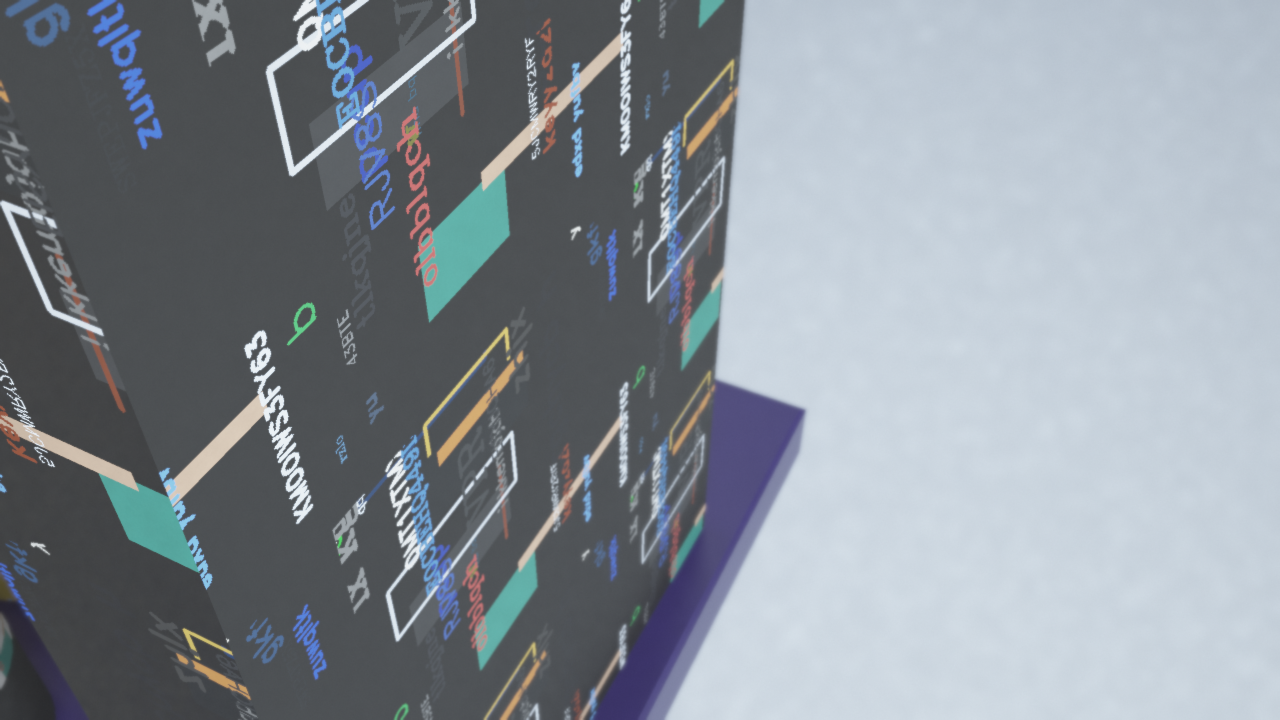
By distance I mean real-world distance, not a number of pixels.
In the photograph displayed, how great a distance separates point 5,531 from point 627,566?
0.202 m

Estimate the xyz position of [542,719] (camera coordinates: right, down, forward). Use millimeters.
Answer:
(-27, 99, 340)

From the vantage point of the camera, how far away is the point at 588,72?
23.1 centimetres

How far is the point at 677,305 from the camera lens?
0.329 metres

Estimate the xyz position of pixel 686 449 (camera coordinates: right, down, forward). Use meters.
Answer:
(0.015, 0.028, 0.387)

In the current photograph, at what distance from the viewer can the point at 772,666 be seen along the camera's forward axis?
1.393 meters

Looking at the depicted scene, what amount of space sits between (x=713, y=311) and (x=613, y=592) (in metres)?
0.088

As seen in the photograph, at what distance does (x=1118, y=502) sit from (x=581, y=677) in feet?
4.472

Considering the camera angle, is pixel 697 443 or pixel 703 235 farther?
pixel 697 443

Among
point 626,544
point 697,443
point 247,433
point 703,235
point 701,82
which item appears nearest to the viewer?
point 247,433

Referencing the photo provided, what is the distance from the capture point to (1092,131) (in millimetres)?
2165

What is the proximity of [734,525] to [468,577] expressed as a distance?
0.200 metres

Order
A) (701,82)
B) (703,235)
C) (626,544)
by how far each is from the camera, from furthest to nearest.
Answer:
(626,544) → (703,235) → (701,82)

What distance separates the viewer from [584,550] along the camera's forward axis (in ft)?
1.066

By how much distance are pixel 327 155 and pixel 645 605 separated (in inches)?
10.47

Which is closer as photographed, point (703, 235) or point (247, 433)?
point (247, 433)

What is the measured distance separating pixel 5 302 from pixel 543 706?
0.733 feet

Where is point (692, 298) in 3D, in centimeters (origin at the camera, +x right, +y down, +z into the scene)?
(1.4, -1.7, 34.0)

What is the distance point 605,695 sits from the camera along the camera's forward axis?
0.395 m

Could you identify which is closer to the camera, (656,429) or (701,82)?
(701,82)

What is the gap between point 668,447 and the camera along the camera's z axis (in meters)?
0.367

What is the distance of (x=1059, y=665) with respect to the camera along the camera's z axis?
1399 millimetres

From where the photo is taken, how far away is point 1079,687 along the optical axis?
1.379 meters
